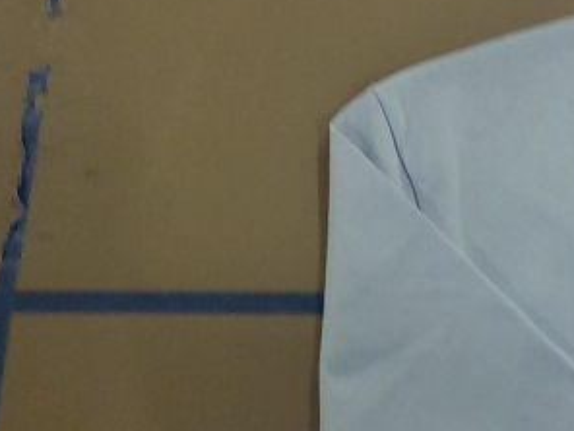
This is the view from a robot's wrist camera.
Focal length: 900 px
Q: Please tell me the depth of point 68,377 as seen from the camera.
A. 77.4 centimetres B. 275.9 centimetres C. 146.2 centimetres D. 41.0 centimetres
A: D.
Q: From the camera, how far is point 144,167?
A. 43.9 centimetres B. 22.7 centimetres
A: A.
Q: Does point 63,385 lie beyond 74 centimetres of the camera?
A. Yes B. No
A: B.
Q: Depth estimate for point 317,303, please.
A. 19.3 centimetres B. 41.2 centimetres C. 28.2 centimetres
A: B.
